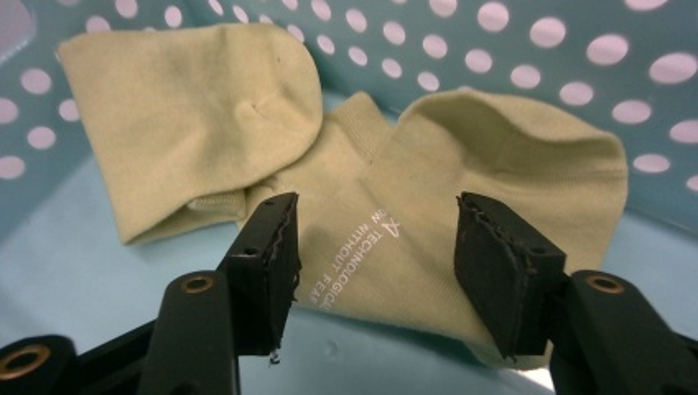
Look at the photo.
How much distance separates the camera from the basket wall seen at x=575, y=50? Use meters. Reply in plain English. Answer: Its depth is about 0.09 m.
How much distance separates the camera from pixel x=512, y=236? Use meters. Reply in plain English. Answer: Its depth is about 0.07 m.
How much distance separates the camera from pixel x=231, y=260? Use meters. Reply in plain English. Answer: Its depth is about 0.07 m.
